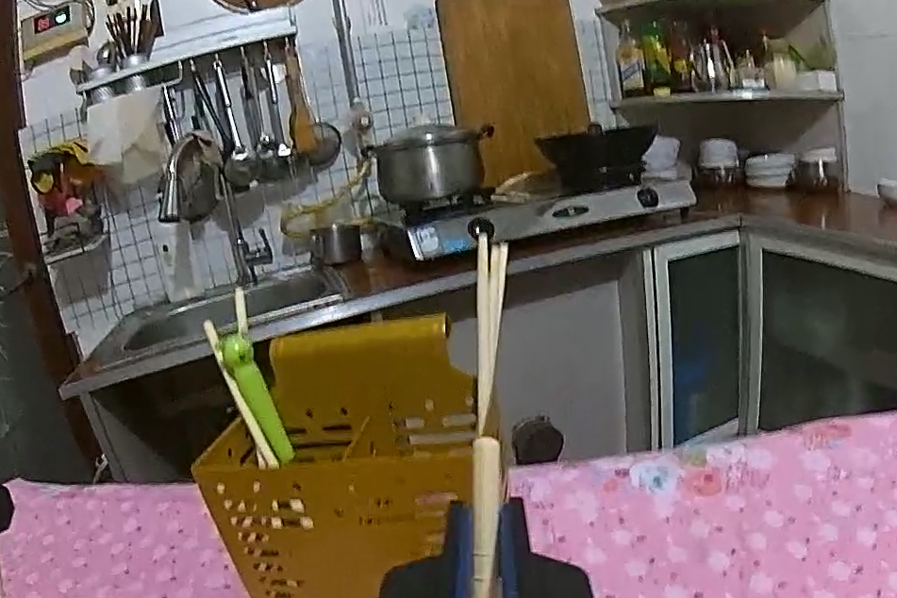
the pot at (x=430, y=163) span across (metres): 0.23
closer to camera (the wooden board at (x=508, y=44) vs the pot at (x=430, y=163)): pot
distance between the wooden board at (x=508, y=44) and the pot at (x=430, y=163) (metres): 0.62
